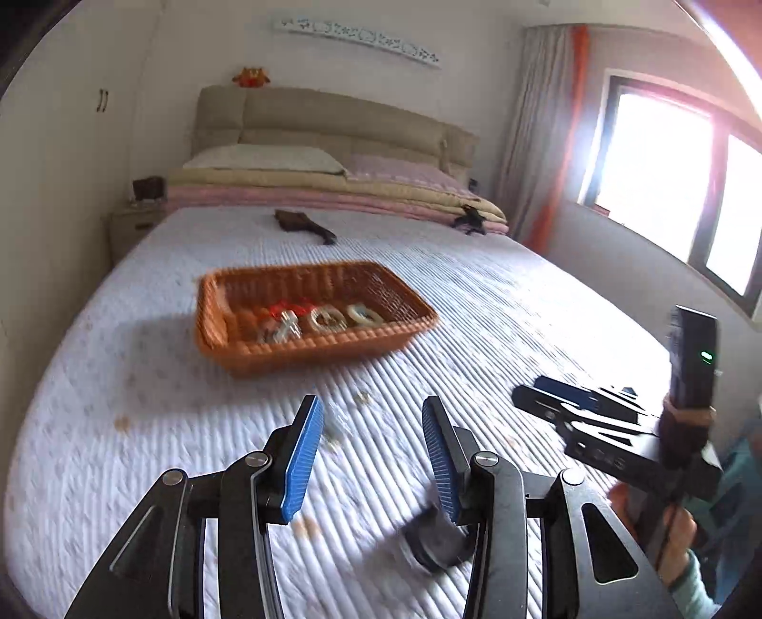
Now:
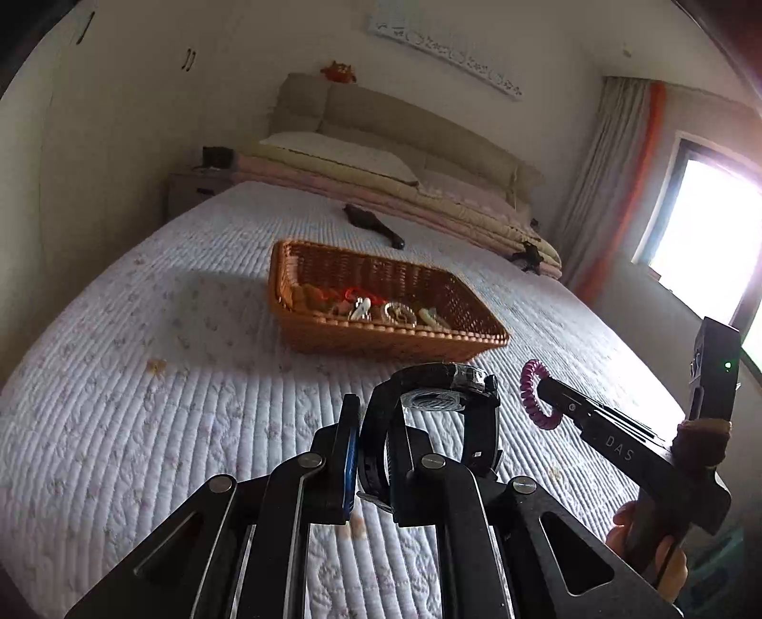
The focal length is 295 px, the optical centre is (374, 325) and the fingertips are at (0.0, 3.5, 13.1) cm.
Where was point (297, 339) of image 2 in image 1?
[233, 370]
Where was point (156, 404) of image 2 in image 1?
[130, 458]
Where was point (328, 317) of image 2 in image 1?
[252, 347]
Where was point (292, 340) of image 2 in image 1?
[230, 371]
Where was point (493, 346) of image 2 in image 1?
[420, 331]
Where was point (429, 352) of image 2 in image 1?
[358, 350]
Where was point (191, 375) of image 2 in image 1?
[151, 425]
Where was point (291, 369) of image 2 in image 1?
[233, 397]
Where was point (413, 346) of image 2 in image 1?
[341, 350]
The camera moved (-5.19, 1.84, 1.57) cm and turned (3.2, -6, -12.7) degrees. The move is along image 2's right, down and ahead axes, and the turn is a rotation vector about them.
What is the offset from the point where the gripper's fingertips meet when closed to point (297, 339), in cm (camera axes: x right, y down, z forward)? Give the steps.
Same point in image 1: (233, 370)
Lens distortion: too large to triangulate
Depth ≈ 28.2 cm
Right of the camera ≈ -7.5 cm
Down from the camera ≈ 1.4 cm
From the fingertips = (right, down, depth) - fingertips = (-7.5, 1.4, 28.2) - (0.0, 3.5, 13.1) = (-7.5, -2.1, 15.1) cm
Between the fingers? no
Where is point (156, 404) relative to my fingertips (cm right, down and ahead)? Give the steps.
Same point in image 1: (130, 458)
Lens distortion: too large to triangulate
Depth ≈ 17.9 cm
Right of the camera ≈ -17.1 cm
Down from the camera ≈ 6.2 cm
From the fingertips = (right, down, depth) - fingertips = (-17.1, 6.2, 17.9) - (0.0, 3.5, 13.1) = (-17.1, 2.7, 4.8) cm
Between the fingers? no
